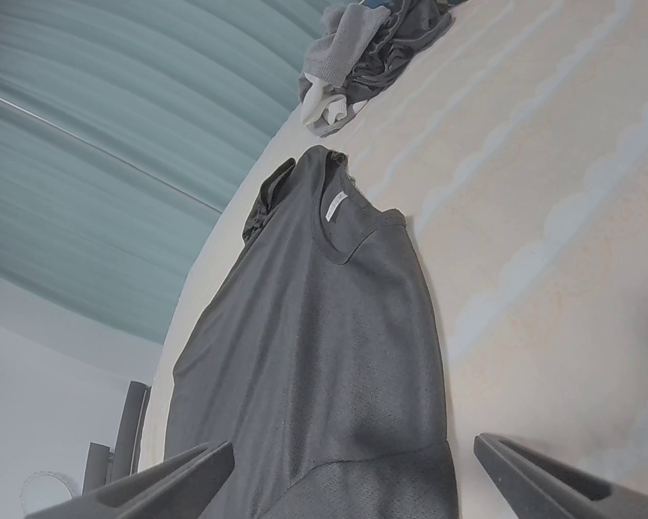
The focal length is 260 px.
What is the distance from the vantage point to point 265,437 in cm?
17.1

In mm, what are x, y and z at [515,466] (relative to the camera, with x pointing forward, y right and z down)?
(48, 54, 55)

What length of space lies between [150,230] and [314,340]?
2044 millimetres

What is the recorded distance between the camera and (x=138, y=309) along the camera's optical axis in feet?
7.024

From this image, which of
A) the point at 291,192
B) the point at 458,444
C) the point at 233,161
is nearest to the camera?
the point at 458,444

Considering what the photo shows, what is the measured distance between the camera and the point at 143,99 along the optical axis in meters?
1.301

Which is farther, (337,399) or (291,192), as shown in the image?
(291,192)

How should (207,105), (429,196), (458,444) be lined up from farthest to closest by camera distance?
(207,105), (429,196), (458,444)

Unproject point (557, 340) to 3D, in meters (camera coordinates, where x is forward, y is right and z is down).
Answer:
(0.071, 0.084, 0.026)

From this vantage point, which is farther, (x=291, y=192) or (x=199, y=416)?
(x=291, y=192)

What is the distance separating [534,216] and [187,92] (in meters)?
1.786

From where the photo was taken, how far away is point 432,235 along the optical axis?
0.148 m

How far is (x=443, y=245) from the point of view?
13.8 cm

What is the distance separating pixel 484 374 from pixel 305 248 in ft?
0.689

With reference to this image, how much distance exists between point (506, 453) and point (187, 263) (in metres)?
2.231

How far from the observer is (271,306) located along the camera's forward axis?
268mm

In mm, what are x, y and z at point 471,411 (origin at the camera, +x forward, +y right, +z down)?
(83, 58, 58)

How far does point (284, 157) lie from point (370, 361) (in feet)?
2.016

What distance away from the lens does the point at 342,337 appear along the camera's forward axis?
0.160 m

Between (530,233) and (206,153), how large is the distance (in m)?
1.800

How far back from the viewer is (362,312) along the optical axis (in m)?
0.155

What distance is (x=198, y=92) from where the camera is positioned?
1.357 m

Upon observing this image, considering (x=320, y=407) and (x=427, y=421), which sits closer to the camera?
(x=427, y=421)
